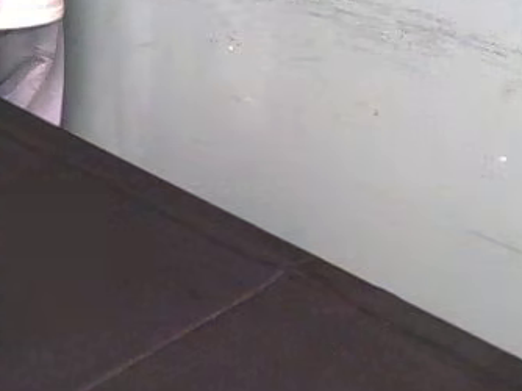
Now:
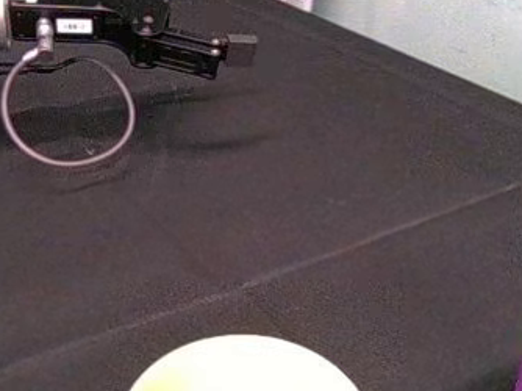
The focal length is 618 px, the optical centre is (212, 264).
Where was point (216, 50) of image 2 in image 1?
out of view
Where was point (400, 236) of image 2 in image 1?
[101, 390]
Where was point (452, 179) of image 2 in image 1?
[161, 311]
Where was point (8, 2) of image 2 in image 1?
out of view
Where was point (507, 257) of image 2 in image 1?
out of view
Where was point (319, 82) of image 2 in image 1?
[42, 203]
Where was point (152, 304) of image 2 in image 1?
out of view
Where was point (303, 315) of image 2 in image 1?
out of view
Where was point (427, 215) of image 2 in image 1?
[131, 359]
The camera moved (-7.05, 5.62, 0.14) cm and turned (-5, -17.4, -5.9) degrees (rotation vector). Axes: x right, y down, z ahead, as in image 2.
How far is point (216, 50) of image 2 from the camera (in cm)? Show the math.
Same point in image 1: out of view, so can't triangulate
Depth ≈ 36.8 cm
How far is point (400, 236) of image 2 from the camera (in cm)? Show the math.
Same point in image 1: (101, 390)
Lens distortion: small
With the camera's turn undone = (101, 390) rotated by (5, 17.4, 5.9) degrees = (281, 331)
Parallax in x = 281 − 400 = -119 px
Pixels from centre = 281 − 212 = 69 px
Depth = (focal length × move right − pixels from centre × move ahead) / parallax = (618 × (-7.05) − 69 × 0.14) / (-119) = (-4356.9 − 9.66) / (-119) = -4366.56 / (-119) = 36.7 cm
